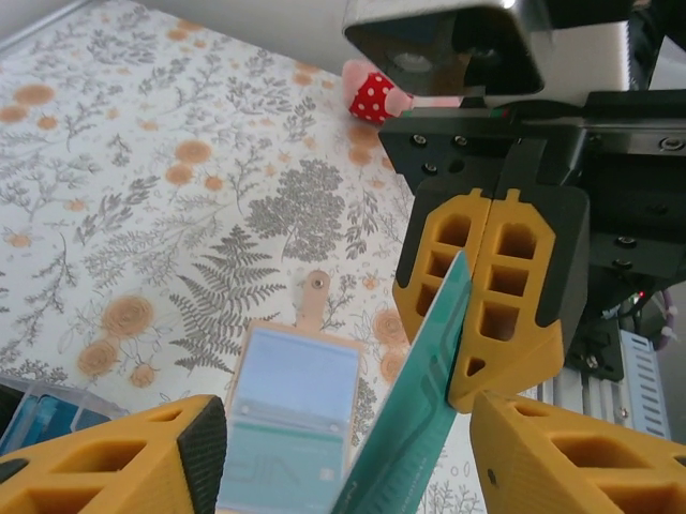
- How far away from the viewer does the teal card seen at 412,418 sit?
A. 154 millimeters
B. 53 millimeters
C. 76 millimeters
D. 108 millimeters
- D
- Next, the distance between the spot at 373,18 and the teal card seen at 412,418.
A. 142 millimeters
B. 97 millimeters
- B
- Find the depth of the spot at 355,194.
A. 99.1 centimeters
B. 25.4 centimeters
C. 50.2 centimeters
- C
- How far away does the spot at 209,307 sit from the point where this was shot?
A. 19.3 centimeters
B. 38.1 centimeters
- B
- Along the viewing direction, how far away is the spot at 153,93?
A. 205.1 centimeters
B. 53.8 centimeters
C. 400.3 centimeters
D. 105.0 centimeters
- B
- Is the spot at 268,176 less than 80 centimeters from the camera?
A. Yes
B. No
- A
